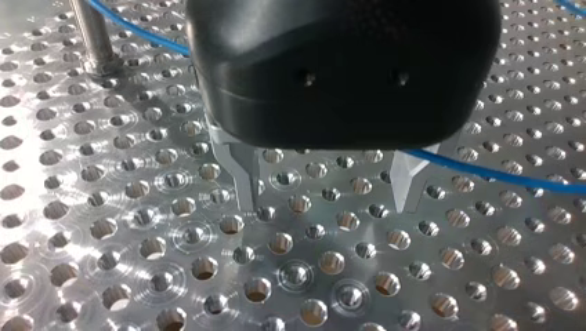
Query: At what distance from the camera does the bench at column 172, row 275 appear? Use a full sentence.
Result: From where the picture was taken, the bench at column 172, row 275 is about 14.3 cm away.
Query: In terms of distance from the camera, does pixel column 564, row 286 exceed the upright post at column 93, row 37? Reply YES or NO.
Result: NO.
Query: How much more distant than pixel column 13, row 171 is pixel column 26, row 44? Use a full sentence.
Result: The range offset of pixel column 26, row 44 beyond pixel column 13, row 171 is 5.5 cm.
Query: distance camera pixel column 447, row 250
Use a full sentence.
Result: The range from the camera to pixel column 447, row 250 is 15.9 cm.
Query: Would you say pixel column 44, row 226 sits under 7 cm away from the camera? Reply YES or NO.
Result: NO.
